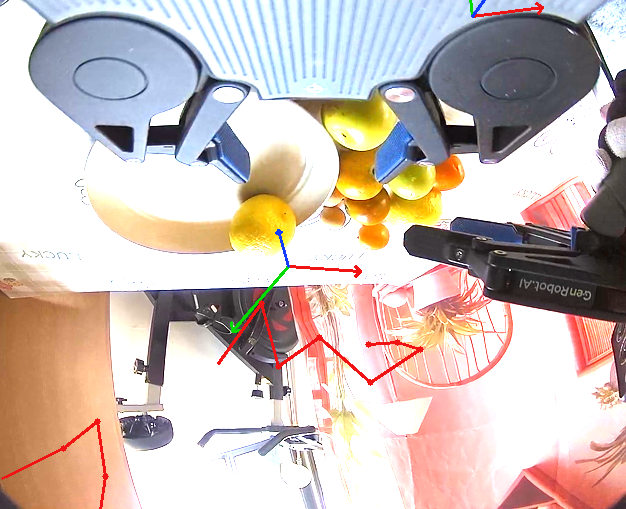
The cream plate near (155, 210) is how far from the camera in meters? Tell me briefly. Roughly 0.228 m from the viewpoint.
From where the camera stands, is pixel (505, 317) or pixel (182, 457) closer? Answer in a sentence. Pixel (505, 317) is the nearer one.
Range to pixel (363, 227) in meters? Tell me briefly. Close to 0.354 m.
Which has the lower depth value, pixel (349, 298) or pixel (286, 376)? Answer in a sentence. I'd say pixel (349, 298).
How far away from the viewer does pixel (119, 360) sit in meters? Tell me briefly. About 0.913 m.
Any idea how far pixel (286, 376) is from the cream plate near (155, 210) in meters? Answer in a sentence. I get 1.440 m.
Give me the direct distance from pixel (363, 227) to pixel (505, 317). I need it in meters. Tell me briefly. Best guess: 0.517 m.
